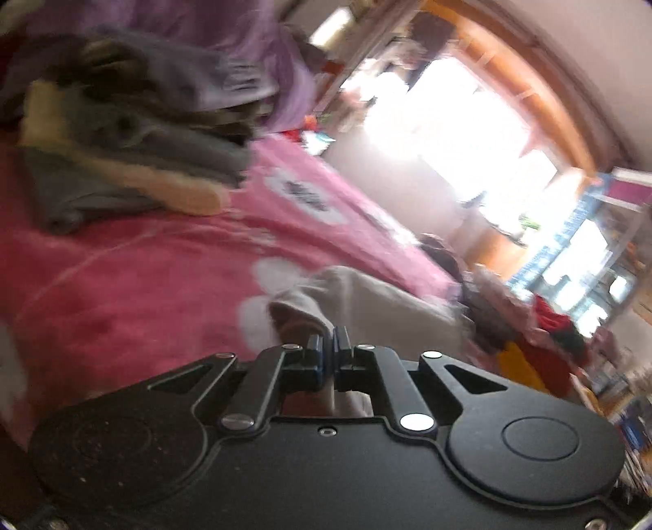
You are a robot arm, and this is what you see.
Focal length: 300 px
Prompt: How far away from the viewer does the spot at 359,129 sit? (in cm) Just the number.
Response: 325.6

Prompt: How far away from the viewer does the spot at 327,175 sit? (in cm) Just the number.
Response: 103.4

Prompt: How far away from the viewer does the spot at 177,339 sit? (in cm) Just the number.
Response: 20.2

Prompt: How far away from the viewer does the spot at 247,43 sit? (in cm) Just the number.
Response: 41.3

